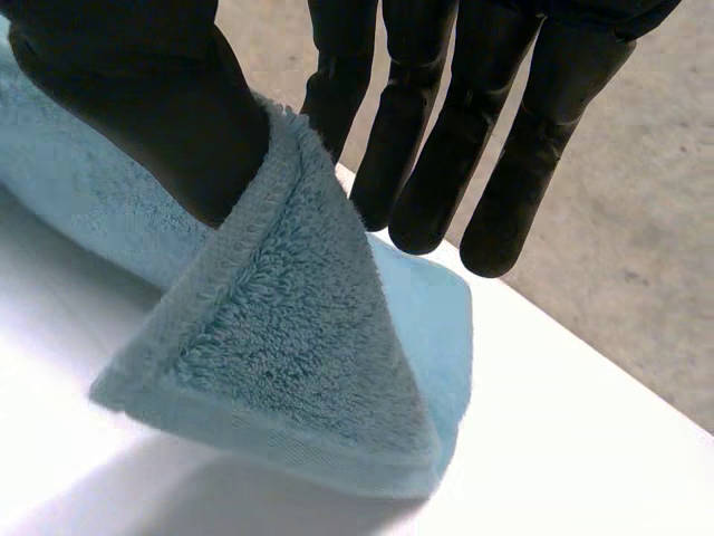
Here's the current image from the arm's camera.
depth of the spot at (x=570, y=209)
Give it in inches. 23 inches.
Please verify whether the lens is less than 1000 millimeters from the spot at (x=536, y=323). Yes.
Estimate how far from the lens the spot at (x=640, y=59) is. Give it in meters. 0.53 meters.
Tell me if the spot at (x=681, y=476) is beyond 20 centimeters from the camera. Yes.
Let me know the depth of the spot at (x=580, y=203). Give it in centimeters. 58 centimeters.
